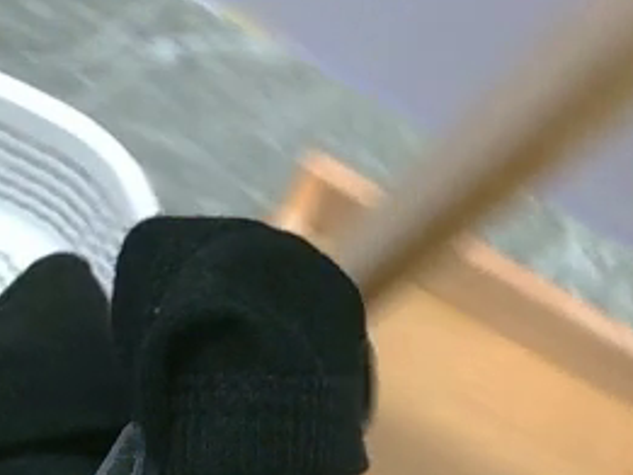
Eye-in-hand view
How far back from the lens is the spot at x=86, y=156? Tell me briefly.
Estimated at 43 cm.
From the viewpoint of this shot, is the spot at x=338, y=427 under 7.1 cm away?
nope
I need the actual distance from the spot at x=588, y=39 to the spot at x=282, y=214, not the on-screen one. Tell me briefly.
Close to 28 cm.
How far does the spot at x=289, y=459 sit from the spot at x=491, y=270? Answer in a sentence.
They're about 42 cm apart.
